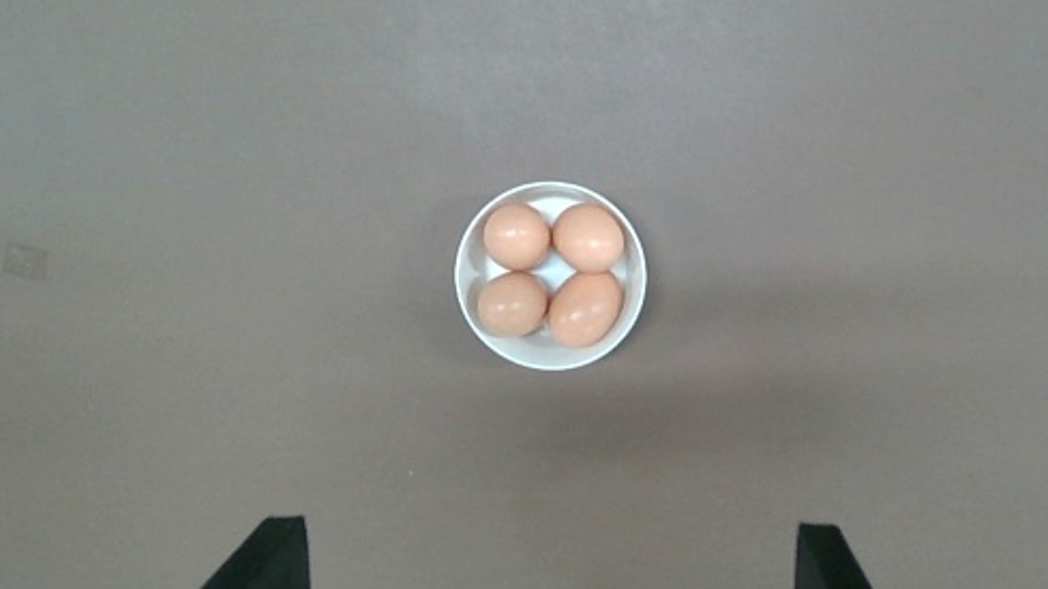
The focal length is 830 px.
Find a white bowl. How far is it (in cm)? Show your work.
Pixel: (534, 352)
Opposite edges: (455, 276), (646, 276)
Size in pixels = 646 - 455 = 191 px
Real size ≈ 12.2 cm
Distance = focal length × real size / size in pixels = 830 × 12.2 / 191 = 53.0 cm
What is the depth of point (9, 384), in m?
0.578
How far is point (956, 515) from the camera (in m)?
0.582
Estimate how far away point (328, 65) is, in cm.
54.7
